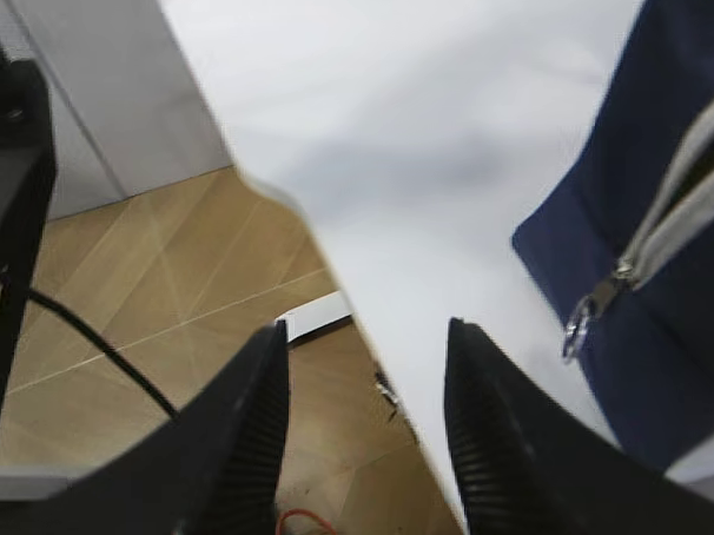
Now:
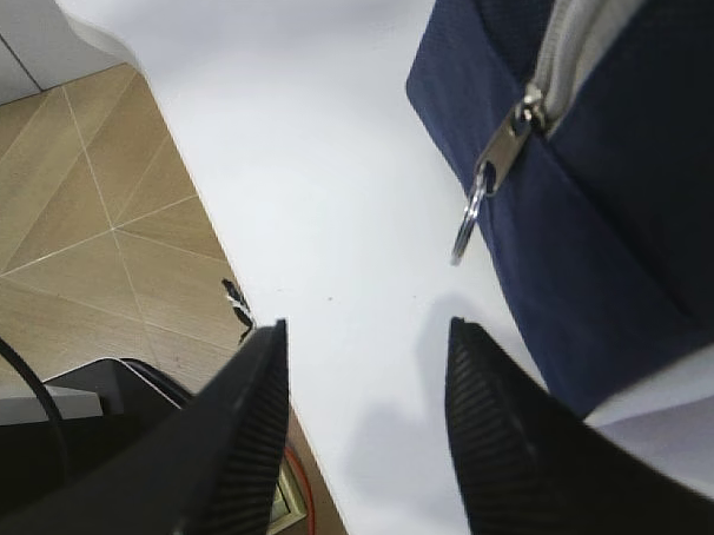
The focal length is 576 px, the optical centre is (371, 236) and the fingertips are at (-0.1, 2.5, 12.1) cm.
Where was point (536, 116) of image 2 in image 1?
[627, 278]
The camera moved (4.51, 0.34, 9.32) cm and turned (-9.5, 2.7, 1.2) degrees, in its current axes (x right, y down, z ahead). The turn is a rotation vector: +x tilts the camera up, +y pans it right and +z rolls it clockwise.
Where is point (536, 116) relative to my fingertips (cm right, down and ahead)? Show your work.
In image 1: (627, 278)
Lens distortion: small
Corrected for the turn = (627, 278) rotated by (9.5, -2.7, -1.2) degrees = (595, 177)
Parallax in y = 177 − 116 = 61 px
Pixels from centre = 177 − 236 = -59 px
Depth = (focal length × move down − pixels from centre × move ahead) ÷ parallax = (576 × 0.34 − (-59) × 9.32) ÷ 61 = (195.84 − (-549.88)) ÷ 61 = 745.72 ÷ 61 = 12.2 cm
Right of the camera = (x − centre x) × depth ÷ focal length = (536 − 371) × 12.2 ÷ 576 = 3.5 cm
Down from the camera = (y − centre y) × depth ÷ focal length = (116 − 236) × 12.2 ÷ 576 = -2.5 cm
Offset = (right, down, depth) − fingertips = (3.5, -2.5, 12.2) − (-0.1, 2.5, 12.1) = (3.6, -5.0, 0.1) cm
Between the fingers? no
